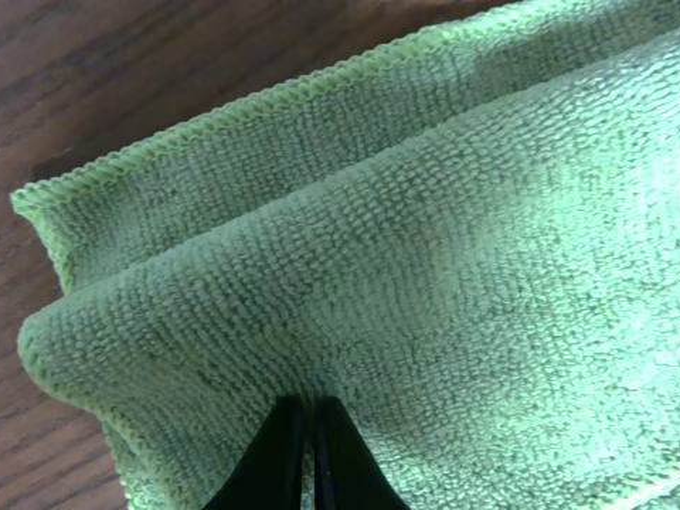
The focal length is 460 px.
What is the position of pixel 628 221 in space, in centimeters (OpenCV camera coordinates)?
(5.4, -0.6, 9.1)

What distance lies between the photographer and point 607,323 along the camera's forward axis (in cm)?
9.4

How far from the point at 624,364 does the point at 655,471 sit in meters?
0.024

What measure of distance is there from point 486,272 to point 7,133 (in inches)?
4.14

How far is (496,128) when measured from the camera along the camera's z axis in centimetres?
8.4

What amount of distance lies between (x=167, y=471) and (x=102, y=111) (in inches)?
3.05

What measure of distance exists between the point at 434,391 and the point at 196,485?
53 millimetres

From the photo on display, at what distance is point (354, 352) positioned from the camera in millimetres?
90

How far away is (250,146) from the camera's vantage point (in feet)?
0.304

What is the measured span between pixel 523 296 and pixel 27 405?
112 millimetres

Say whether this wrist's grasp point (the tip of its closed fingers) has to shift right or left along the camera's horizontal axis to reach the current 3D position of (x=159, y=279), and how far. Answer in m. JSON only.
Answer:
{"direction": "left", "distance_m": 0.024}

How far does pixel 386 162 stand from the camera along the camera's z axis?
3.35 inches

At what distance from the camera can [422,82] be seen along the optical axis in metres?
0.094

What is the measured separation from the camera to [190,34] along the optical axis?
0.311 feet

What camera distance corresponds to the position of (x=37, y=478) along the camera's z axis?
4.08 inches

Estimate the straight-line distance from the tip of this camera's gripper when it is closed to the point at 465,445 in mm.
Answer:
34

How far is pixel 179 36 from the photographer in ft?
0.311

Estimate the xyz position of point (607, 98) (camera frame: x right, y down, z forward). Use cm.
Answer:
(4.7, -2.8, 8.5)

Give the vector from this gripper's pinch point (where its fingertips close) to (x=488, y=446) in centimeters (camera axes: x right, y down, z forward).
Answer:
(3.8, 0.5, 0.1)

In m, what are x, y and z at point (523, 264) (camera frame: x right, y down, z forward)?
(0.035, 0.002, 0.090)
